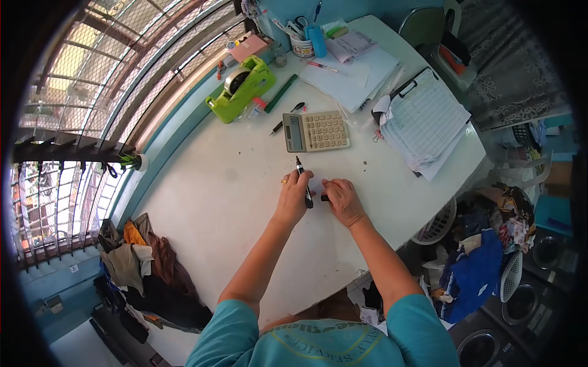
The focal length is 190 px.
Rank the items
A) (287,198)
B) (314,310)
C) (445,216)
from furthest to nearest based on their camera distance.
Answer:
1. (445,216)
2. (314,310)
3. (287,198)

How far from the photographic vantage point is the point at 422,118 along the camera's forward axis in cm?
44.3

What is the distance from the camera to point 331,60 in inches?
17.50

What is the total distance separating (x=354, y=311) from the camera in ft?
2.224

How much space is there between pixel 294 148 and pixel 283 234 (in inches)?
8.50

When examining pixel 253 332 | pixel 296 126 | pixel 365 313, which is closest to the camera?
pixel 253 332

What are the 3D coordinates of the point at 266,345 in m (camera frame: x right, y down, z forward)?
(-0.047, 0.228, 0.223)

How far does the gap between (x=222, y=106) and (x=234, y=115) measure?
5.1 centimetres

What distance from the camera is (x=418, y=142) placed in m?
0.450

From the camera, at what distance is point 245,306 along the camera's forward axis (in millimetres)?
321

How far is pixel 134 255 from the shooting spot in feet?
1.725

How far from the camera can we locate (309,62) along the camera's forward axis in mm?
460

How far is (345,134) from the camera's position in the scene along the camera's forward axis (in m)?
0.474

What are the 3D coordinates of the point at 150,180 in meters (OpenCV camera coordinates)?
(-0.558, -0.066, 0.549)

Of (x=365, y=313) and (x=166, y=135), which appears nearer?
(x=166, y=135)

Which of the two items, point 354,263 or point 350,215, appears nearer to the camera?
point 350,215

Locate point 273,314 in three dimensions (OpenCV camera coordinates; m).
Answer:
(-0.082, 0.406, 0.560)

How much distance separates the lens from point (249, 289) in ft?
1.225

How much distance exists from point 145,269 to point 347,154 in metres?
0.892

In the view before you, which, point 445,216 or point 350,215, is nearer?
point 350,215

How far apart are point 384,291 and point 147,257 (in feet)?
2.700

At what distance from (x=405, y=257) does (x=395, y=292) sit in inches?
42.94

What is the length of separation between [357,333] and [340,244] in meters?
0.273
